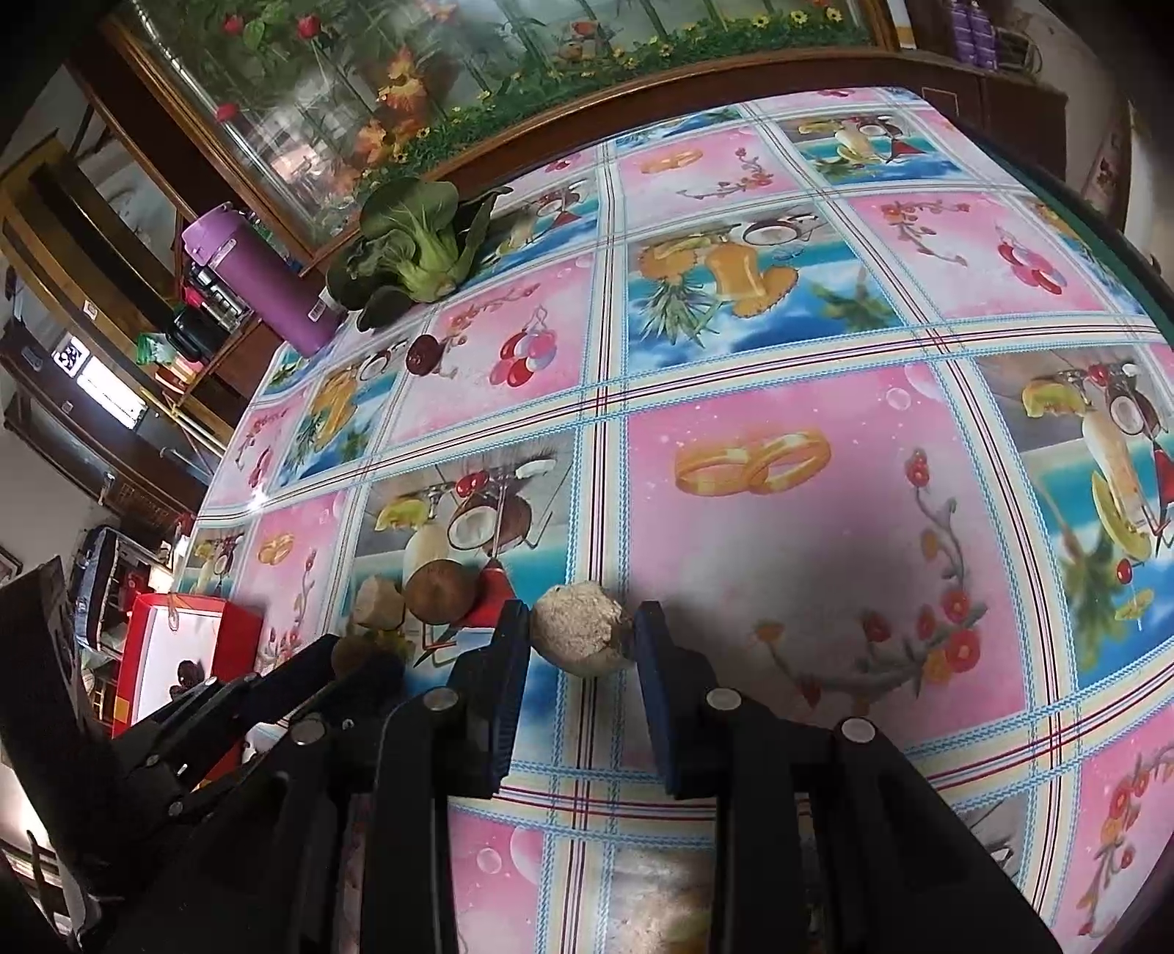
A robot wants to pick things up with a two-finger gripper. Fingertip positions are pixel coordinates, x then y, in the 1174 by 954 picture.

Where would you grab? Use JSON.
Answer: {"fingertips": [[448, 556], [462, 651]]}

